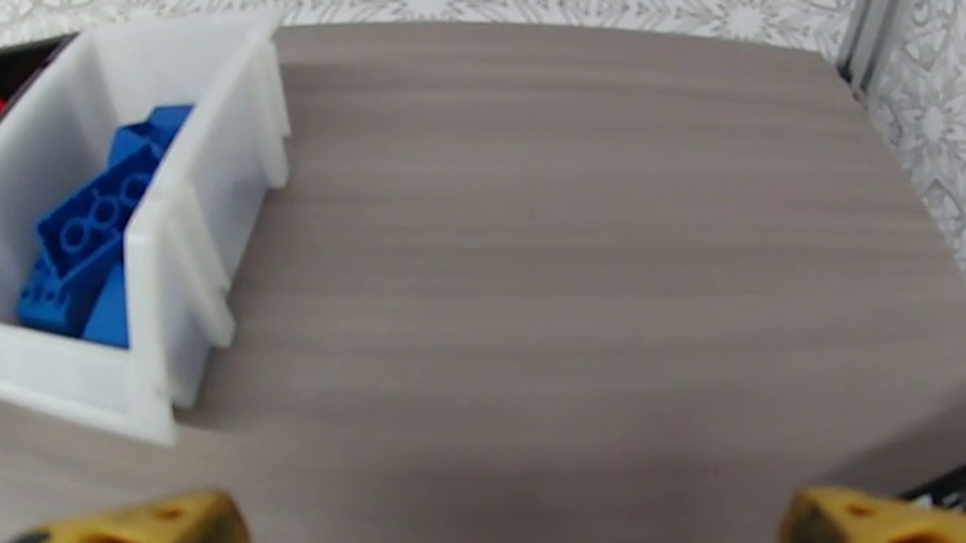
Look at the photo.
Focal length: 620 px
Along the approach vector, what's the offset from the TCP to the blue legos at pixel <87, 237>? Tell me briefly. The approach-axis offset between the TCP and the blue legos at pixel <87, 237> is 12.2 centimeters.
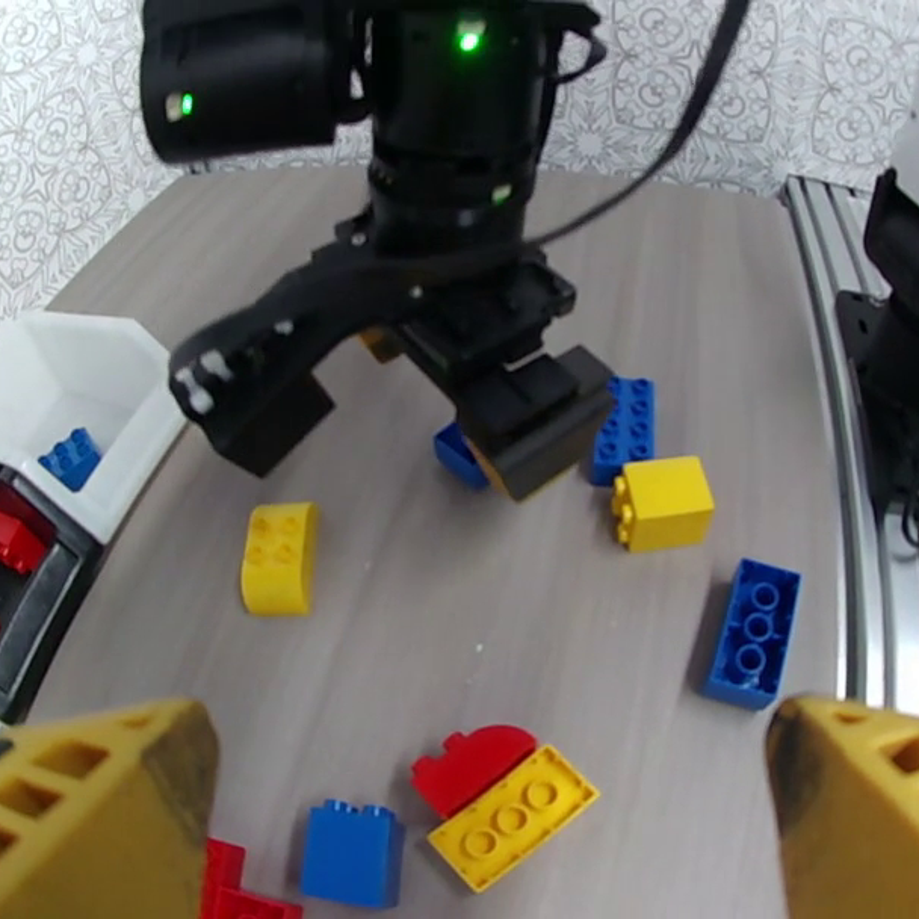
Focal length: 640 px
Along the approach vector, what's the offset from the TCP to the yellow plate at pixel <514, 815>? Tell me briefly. The approach-axis offset between the TCP and the yellow plate at pixel <514, 815> is 6.5 centimeters.
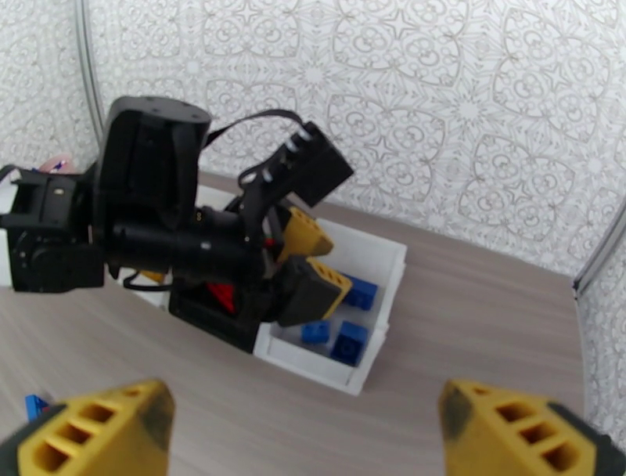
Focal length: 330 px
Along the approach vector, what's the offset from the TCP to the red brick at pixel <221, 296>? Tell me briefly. The approach-axis offset between the TCP and the red brick at pixel <221, 296> is 26.3 centimeters.
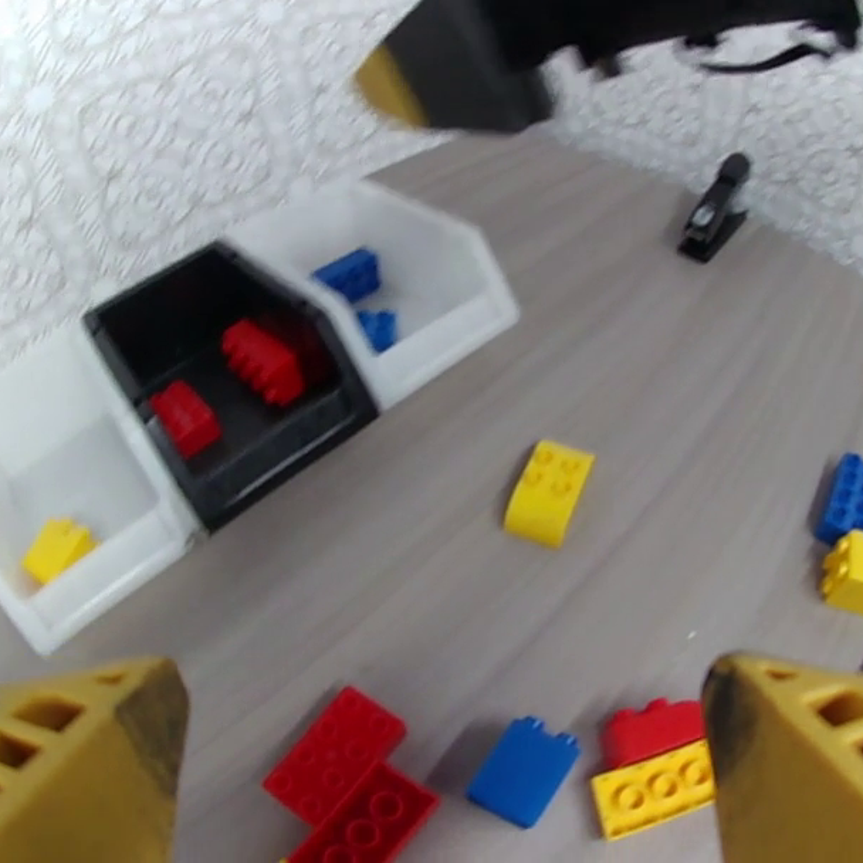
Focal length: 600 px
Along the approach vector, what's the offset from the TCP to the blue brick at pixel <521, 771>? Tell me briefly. The approach-axis offset between the TCP and the blue brick at pixel <521, 771> is 5.3 centimeters.
